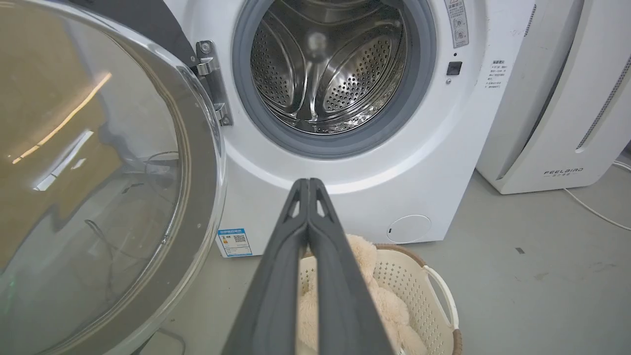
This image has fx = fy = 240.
How far back from the lens is the surface at 500,34?
=> The camera is separated from the surface at 500,34 by 14.1 inches.
Check the photo: how much farther is the surface at 540,314 than the surface at 166,30?
=> Relative to the surface at 166,30, the surface at 540,314 is further back by 9.0 inches.
Determine whether the surface at 469,311 is positioned at a distance of less than 8.6 inches from the camera.
=> nope
What's farther from the viewpoint: the surface at 440,143 or the surface at 559,132?
=> In terms of distance to the camera, between the surface at 440,143 and the surface at 559,132 the larger belongs to the surface at 559,132.
